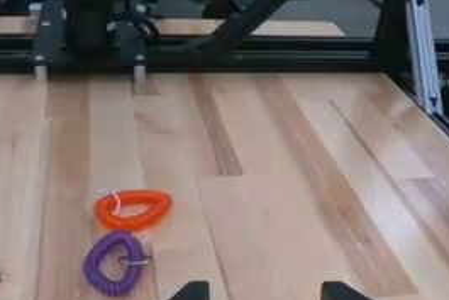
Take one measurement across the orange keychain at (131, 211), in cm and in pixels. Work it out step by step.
True size ~ 5.6 cm
Edge pixels: (95, 211), (168, 211)
Size in the image = 168 - 95 = 73 px
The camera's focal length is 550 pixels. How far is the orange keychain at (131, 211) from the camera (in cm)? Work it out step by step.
Distance = focal length * true size / size in the image = 550 * 5.6 / 73 = 42.2 cm
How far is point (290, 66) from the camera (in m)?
0.670
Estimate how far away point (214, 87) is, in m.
0.625
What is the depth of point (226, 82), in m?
0.640
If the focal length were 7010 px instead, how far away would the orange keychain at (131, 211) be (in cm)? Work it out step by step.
Distance = focal length * true size / size in the image = 7010 * 5.6 / 73 = 537.8 cm
